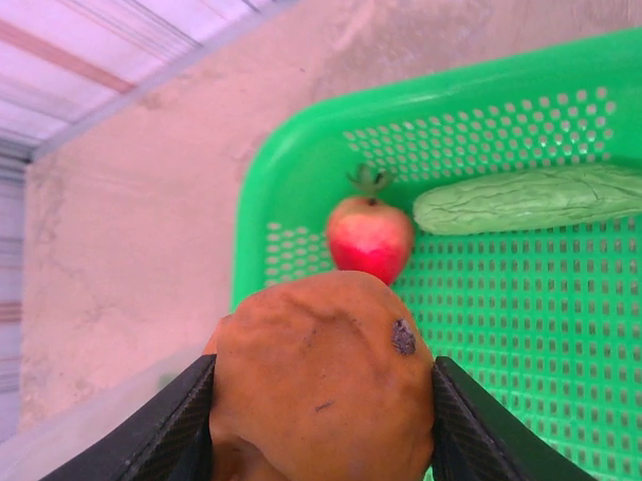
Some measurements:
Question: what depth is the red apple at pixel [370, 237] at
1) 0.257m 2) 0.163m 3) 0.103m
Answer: 1

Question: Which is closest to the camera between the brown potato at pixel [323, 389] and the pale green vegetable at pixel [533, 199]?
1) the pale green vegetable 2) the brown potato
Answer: 2

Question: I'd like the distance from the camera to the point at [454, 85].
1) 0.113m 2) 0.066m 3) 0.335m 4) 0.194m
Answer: 4

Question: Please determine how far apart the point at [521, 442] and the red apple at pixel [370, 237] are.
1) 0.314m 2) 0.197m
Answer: 2

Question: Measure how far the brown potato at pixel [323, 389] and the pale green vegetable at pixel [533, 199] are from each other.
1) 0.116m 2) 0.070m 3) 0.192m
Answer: 3

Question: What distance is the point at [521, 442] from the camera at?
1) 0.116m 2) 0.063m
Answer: 2

